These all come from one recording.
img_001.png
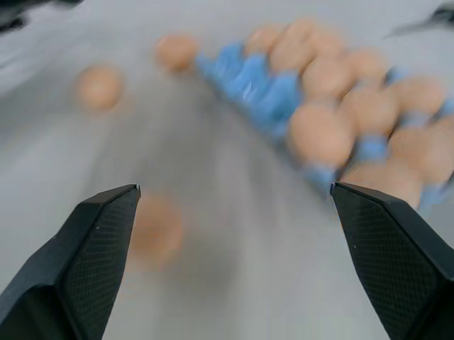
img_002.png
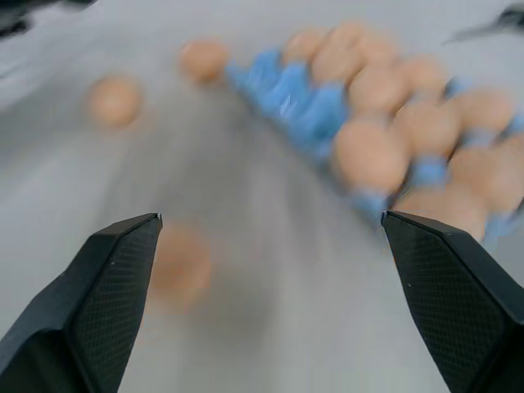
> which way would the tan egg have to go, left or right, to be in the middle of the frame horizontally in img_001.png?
Left
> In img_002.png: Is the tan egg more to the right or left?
Right
